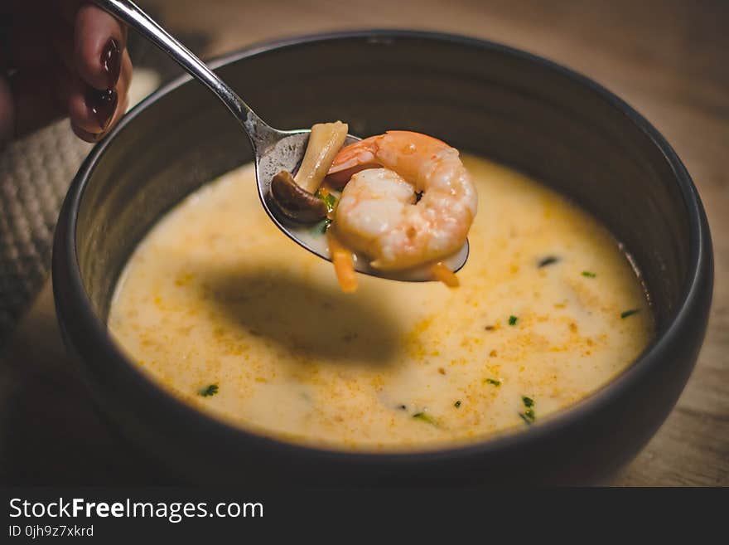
How far is the shredded carrot seen at (342,264) from me, looking through this camera?
(A) 27.1 cm
(B) 17.5 cm
Answer: (A)
How far does the camera sit from the shrimp seen at (397,201)?
(A) 16.4 cm
(B) 27.3 cm
Answer: (B)
Work out how far the sliced mushroom seen at (309,174) is from the camera's viewpoint.
(A) 18.4 cm
(B) 28.7 cm
Answer: (B)
Tell me the distance between the camera and the surface at (77,203).
(A) 41.8 cm
(B) 17.7 cm
(C) 27.2 cm
Answer: (C)
Estimate the camera's range to the surface at (388,178).
(A) 40.6 cm
(B) 28.0 cm
Answer: (B)
